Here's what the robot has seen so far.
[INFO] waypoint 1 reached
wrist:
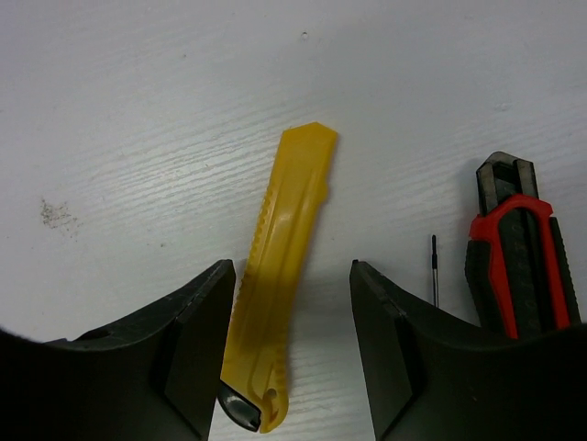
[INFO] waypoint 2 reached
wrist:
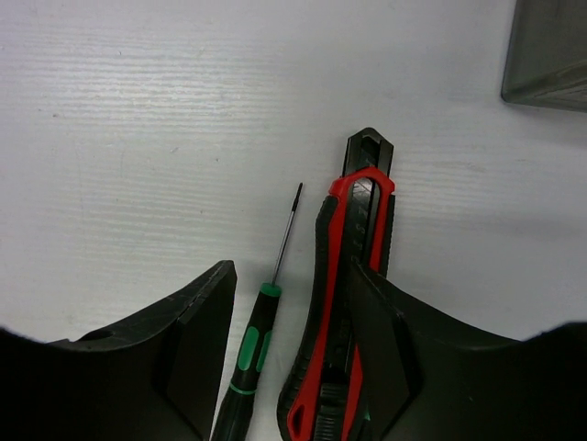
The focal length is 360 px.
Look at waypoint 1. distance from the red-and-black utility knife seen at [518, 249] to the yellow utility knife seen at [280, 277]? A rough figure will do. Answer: Around 90 mm.
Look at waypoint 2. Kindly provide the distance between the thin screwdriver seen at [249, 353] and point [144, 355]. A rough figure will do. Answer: About 110 mm apart.
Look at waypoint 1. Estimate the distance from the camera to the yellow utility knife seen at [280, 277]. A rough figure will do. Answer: It's roughly 147 mm from the lens.
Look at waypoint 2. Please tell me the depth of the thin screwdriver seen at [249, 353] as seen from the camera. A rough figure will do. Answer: About 165 mm.
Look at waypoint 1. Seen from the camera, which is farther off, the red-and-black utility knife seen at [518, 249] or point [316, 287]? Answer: Probably point [316, 287].
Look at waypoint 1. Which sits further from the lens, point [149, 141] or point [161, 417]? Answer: Point [149, 141], it's more distant.
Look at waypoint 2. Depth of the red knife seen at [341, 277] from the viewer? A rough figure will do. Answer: It's about 157 mm away.
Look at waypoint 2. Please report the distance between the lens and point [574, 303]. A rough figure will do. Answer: About 175 mm from the camera.
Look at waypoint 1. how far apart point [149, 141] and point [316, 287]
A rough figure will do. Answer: I'd say 98 mm.
